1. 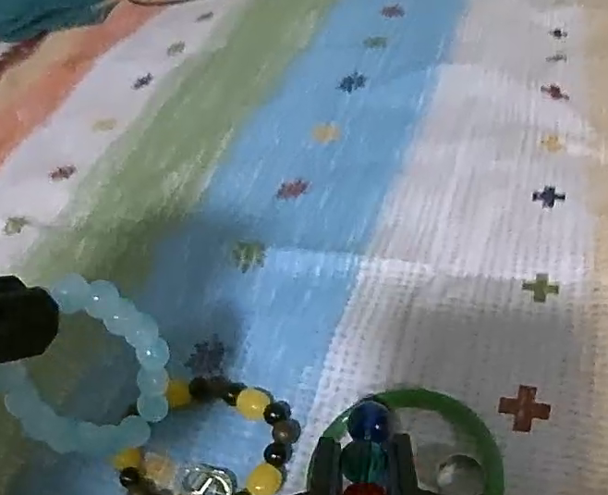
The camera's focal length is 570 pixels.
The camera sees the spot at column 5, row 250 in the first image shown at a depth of 34.6 cm.
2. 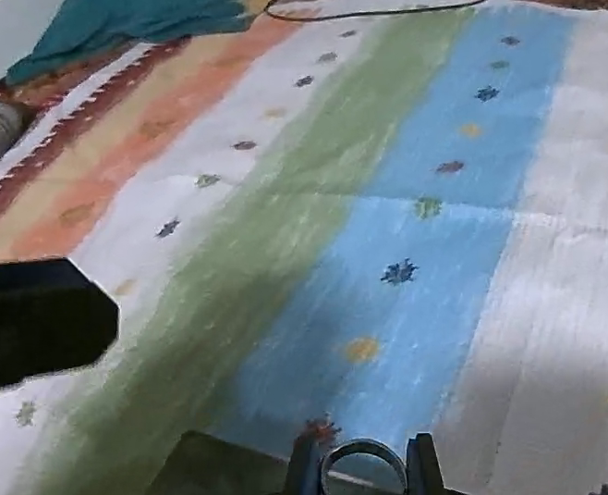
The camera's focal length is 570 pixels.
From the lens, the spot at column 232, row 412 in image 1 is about 23.2 cm away.
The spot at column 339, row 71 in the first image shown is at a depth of 40.9 cm.
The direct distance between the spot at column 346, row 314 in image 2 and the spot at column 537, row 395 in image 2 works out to 12.0 cm.
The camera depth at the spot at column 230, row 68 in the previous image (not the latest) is 44.8 cm.
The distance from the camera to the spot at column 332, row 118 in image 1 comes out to 36.6 cm.
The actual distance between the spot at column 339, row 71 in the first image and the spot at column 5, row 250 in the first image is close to 26.6 cm.
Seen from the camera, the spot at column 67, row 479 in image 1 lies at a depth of 22.3 cm.
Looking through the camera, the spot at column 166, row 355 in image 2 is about 33.2 cm away.
